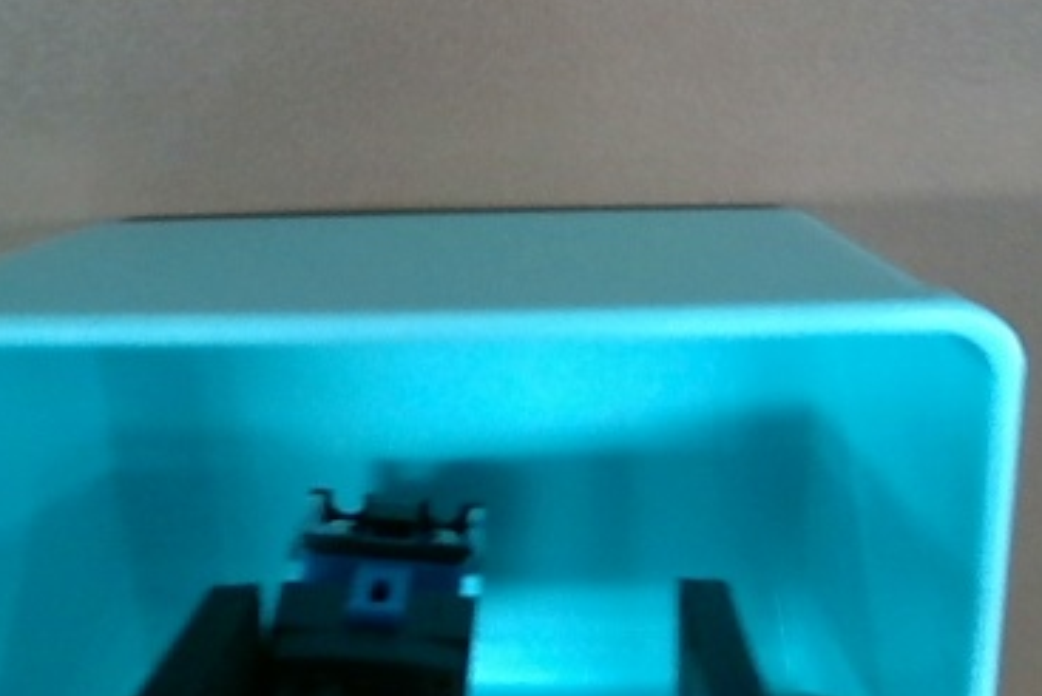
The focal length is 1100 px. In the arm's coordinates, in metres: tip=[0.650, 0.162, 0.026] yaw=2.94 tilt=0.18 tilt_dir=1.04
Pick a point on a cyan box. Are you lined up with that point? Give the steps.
Cyan box: at (4, 461)
Where the gripper would land: (470, 636)
Gap right in the image: about -0.071 m
Gap up in the image: about 0.025 m
Image right, in the arm's axes = (cos(yaw), sin(yaw)) = (cos(2.94), sin(2.94)) = (-0.980, 0.200)
Image up, in the arm's axes = (-sin(yaw), cos(yaw)) = (-0.200, -0.980)
Move = gap right * image right + gap up * image up = -0.071 * (-0.980, 0.200) + 0.025 * (-0.200, -0.980) = (0.065, -0.039) m
Goal = tip + move = (0.650, 0.162) + (0.065, -0.039) = (0.715, 0.123) m
Distance to move = sqrt(0.065^2 + (-0.039)^2) = 0.076 m
Lined up (within 0.02 m)? 0.076 >= 0.02, so no
